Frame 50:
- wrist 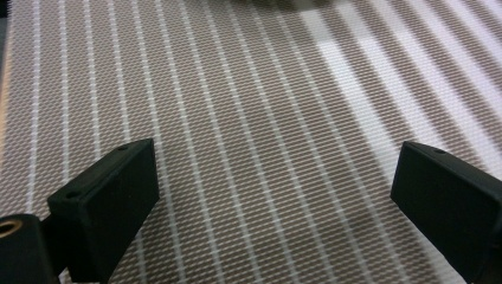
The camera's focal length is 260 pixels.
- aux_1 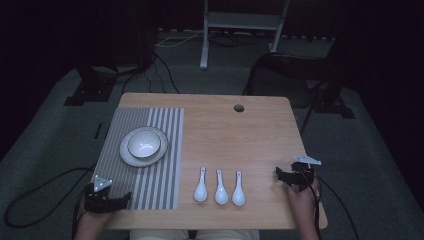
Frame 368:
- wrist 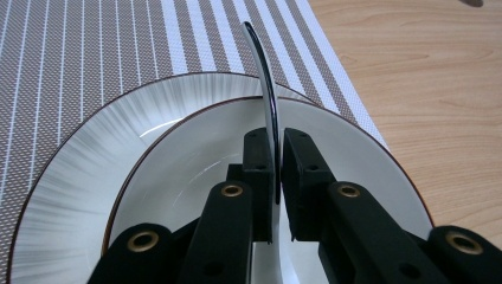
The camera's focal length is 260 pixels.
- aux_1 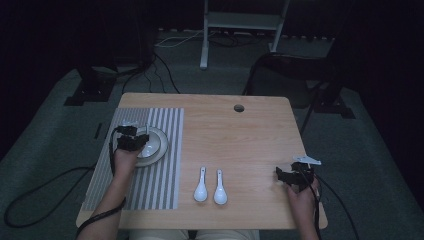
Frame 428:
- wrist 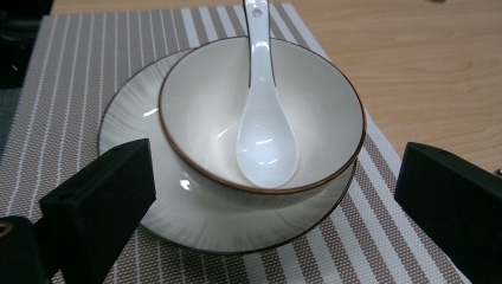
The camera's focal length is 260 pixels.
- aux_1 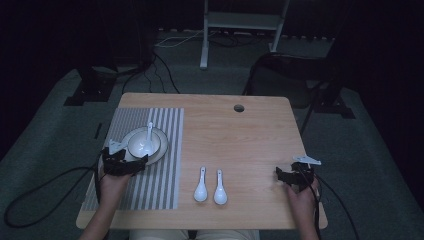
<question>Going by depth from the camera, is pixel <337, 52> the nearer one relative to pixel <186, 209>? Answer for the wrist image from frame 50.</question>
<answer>No.</answer>
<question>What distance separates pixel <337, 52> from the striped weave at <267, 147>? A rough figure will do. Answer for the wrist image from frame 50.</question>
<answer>In the real scene, pixel <337, 52> and the striped weave at <267, 147> are separated by 7 centimetres, point to point.</answer>
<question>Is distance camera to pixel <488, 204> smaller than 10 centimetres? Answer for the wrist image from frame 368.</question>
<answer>No.</answer>
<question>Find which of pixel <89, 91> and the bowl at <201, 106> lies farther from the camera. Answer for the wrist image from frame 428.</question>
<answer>Of pixel <89, 91> and the bowl at <201, 106>, the more remote from the camera is pixel <89, 91>.</answer>
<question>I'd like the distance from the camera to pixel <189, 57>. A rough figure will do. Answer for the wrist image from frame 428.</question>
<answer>The distance between the lens and pixel <189, 57> is 16 centimetres.</answer>
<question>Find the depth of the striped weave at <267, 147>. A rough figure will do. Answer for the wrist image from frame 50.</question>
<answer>The distance from the camera to the striped weave at <267, 147> is 11 centimetres.</answer>
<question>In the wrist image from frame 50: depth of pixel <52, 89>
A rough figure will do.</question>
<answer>Relative to the camera, pixel <52, 89> sits at a depth of 12 centimetres.</answer>
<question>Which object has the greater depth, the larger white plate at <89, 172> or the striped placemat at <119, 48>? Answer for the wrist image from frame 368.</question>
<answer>Depth comparison of the larger white plate at <89, 172> and the striped placemat at <119, 48>: the farther is the striped placemat.</answer>
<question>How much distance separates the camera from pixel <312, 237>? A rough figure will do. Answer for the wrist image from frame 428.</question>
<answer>From the lens, pixel <312, 237> is about 18 centimetres away.</answer>
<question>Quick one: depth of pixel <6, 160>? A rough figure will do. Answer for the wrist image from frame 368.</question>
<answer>The depth of pixel <6, 160> is 15 centimetres.</answer>
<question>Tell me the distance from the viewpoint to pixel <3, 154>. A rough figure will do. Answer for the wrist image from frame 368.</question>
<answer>Looking through the camera, pixel <3, 154> is about 15 centimetres away.</answer>
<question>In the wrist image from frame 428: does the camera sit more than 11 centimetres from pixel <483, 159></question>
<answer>Yes.</answer>
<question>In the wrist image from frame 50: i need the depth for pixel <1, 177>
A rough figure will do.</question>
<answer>The depth of pixel <1, 177> is 10 centimetres.</answer>
